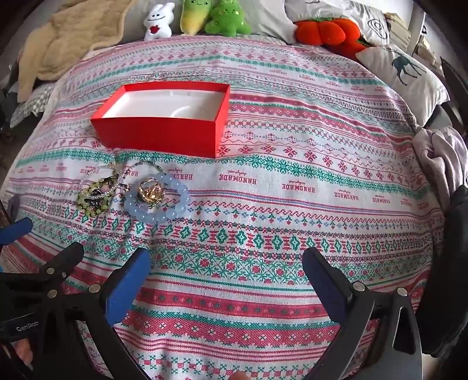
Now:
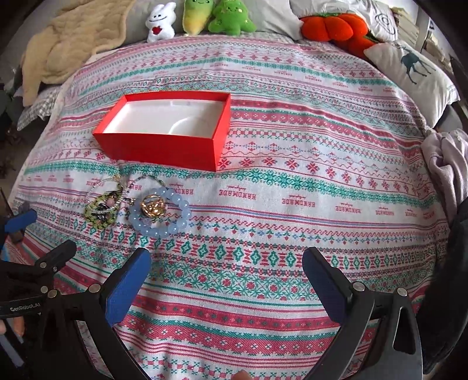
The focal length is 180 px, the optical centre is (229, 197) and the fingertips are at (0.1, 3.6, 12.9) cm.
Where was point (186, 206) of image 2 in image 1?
[185, 191]
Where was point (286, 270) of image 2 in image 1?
[291, 254]
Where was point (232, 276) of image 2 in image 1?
[236, 260]
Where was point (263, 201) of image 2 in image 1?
[263, 186]
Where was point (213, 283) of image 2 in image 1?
[216, 268]
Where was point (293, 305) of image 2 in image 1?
[301, 290]
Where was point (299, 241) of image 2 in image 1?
[301, 225]
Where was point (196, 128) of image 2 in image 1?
[196, 115]
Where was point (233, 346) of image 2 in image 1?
[239, 338]
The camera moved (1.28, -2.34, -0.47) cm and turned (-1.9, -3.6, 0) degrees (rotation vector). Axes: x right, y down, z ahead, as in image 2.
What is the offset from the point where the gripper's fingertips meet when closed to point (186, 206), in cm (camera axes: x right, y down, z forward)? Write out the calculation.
Same point in image 1: (185, 191)
Lens distortion: small
Corrected for the turn = (185, 191) rotated by (1.9, 3.6, 0) degrees = (197, 185)
Shift in y = 185 - 206 = -21 px
Pixels from centre = 185 - 197 = -12 px
Depth = (focal length · move down - pixels from centre · move ahead) / shift = (180 · (-2.34) - (-12) · (-0.47)) / (-21) = (-421.2 - 5.64) / (-21) = -426.84 / (-21) = 20.3 cm
Right of the camera = (x - centre x) · depth / focal length = (186 - 229) · 20.3 / 180 = -4.8 cm
Down from the camera = (y - centre y) · depth / focal length = (206 - 197) · 20.3 / 180 = 1.0 cm
From the fingertips = (right, down, depth) - fingertips = (-4.8, 1.0, 20.3) - (0.1, 3.6, 12.9) = (-4.9, -2.6, 7.4) cm
Between the fingers? no
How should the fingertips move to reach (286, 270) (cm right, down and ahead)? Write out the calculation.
Same point in image 1: (291, 254)
Lens distortion: too large to triangulate
Depth ≈ 16.3 cm
Right of the camera ≈ 5.7 cm
Down from the camera ≈ 7.3 cm
From the fingertips = (right, down, depth) - fingertips = (5.7, 7.3, 16.3) - (0.1, 3.6, 12.9) = (5.6, 3.7, 3.4) cm
Between the fingers? no
